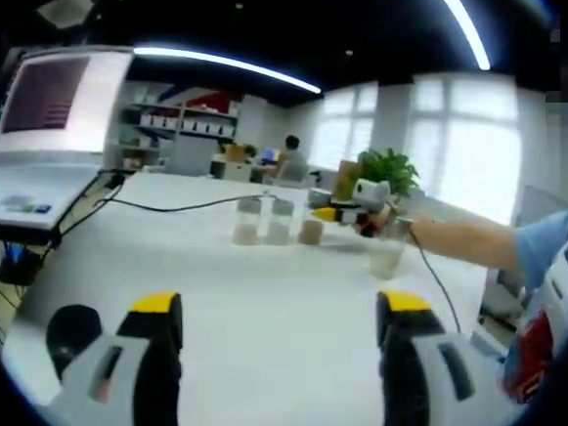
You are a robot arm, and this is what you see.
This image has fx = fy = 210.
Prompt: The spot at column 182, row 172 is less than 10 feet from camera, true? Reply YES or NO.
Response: YES

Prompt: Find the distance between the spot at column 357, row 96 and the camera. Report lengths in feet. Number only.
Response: 10.3

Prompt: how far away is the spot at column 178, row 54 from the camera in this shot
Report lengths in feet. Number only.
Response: 7.7

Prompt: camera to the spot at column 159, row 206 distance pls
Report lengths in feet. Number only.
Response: 1.6

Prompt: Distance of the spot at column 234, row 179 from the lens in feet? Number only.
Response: 9.6

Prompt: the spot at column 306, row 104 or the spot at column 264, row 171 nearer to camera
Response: spot at column 264, row 171

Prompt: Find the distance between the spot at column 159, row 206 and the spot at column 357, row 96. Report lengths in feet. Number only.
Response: 12.4

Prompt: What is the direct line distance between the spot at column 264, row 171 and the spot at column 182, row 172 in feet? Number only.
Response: 4.9

